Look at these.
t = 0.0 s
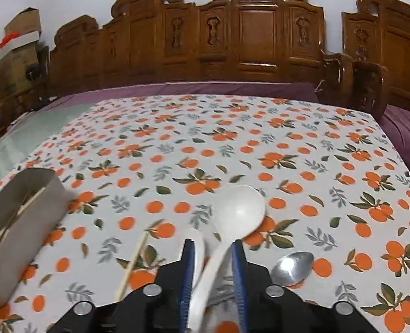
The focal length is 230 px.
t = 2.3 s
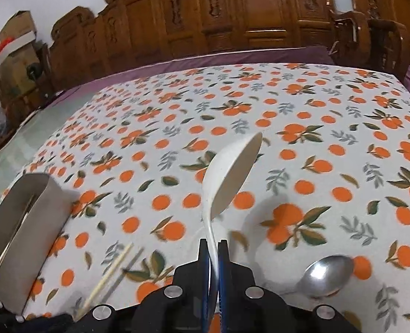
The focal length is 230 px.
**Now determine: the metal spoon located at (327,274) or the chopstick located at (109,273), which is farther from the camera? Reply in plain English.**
I'd go with the chopstick.

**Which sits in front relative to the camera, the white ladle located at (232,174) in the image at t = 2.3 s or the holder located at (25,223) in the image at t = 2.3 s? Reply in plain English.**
It looks like the white ladle is nearer.

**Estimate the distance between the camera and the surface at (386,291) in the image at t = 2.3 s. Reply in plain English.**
It's about 0.113m away.

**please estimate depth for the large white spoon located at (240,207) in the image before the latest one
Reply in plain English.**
Close to 0.237m.

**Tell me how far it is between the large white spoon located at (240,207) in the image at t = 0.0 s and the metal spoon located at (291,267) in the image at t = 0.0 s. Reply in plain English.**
0.087m or so.

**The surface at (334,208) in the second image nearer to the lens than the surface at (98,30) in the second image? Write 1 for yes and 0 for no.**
1

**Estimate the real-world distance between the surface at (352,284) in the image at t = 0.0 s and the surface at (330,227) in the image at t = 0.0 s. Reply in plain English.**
Looks like 0.073m.

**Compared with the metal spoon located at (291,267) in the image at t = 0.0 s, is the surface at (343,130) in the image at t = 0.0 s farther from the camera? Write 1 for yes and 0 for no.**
1

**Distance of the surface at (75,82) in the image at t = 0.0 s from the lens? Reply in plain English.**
That's 1.545m.

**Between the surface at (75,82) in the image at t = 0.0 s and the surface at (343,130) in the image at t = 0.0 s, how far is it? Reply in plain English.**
About 1.858m.

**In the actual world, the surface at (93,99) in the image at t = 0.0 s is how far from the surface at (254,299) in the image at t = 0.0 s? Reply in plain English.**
Approximately 1.466m.

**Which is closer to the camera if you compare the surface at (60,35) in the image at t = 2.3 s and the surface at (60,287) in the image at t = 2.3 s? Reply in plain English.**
The surface at (60,287) in the image at t = 2.3 s, by the look of it.

